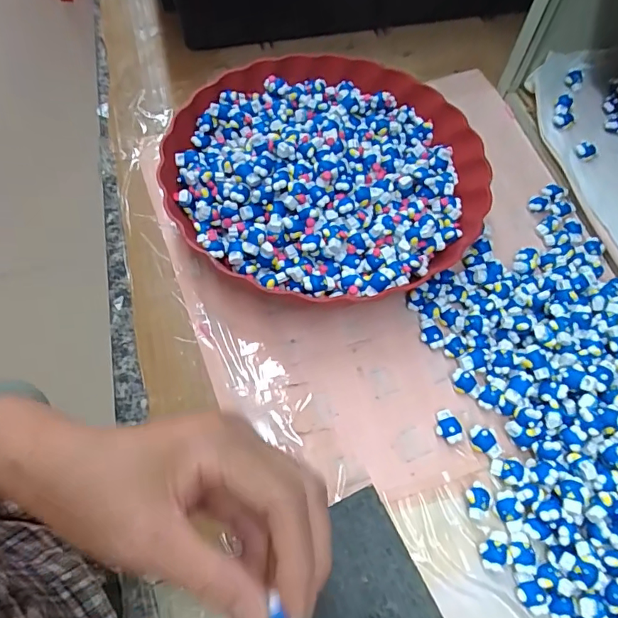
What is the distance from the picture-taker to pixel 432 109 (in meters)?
0.417

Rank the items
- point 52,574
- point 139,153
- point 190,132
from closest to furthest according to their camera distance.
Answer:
point 52,574
point 190,132
point 139,153

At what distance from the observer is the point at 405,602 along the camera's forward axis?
25.1 cm

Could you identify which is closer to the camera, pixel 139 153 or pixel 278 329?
pixel 278 329

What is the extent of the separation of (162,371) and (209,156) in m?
0.174

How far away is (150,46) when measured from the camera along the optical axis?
1.740 ft

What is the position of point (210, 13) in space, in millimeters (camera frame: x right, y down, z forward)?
(-108, -325, 524)

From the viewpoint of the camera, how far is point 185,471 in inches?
7.36

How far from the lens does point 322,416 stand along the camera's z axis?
1.036ft

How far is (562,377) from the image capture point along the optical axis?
31.1 cm

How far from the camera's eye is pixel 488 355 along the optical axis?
1.080ft

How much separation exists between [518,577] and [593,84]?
1.475 ft

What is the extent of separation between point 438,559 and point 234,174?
0.288 m

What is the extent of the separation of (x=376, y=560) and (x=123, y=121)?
422mm

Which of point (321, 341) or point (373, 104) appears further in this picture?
point (373, 104)

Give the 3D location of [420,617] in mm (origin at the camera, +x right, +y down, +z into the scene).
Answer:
(58, 160, 248)

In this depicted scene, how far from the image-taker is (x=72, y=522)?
190 mm

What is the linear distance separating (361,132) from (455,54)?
23.0 cm

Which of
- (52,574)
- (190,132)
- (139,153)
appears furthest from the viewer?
(139,153)

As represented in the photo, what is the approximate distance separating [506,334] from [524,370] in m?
0.029

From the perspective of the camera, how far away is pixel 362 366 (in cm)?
33.5

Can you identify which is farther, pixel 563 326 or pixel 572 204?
pixel 572 204

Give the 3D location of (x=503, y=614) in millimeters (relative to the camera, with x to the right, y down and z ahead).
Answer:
(109, 171, 267)
